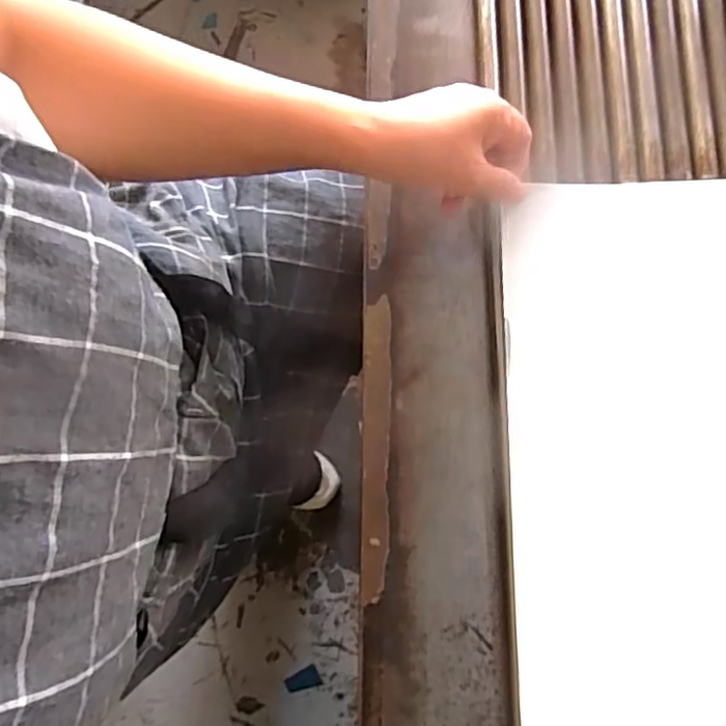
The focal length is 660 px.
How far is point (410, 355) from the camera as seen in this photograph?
0.457m

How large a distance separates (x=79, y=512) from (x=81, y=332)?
0.205ft

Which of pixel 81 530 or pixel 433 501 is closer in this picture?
pixel 81 530

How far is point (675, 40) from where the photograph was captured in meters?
0.448

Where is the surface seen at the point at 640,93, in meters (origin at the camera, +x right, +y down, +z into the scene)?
(0.198, -0.192, 0.446)

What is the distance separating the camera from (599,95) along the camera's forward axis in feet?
1.483

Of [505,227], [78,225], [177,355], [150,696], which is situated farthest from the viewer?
[150,696]

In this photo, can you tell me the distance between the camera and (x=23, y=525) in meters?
0.226

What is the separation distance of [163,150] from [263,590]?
107.0 centimetres

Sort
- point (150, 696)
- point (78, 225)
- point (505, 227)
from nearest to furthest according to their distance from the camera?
1. point (78, 225)
2. point (505, 227)
3. point (150, 696)

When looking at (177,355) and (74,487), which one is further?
(177,355)

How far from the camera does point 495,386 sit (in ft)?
1.487

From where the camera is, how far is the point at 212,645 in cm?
127.1

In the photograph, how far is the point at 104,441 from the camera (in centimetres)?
25.3

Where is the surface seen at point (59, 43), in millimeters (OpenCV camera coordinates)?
(-138, -146, 300)

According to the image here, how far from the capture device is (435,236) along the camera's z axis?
0.469 meters

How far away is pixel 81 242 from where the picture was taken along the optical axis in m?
0.233

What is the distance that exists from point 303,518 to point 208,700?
355 millimetres

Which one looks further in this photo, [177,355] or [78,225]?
[177,355]

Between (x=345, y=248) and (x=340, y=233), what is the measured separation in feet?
0.041

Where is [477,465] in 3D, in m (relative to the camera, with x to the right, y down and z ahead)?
(0.078, 0.068, 0.449)

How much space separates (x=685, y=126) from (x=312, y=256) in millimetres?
293

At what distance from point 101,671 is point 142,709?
3.830 feet
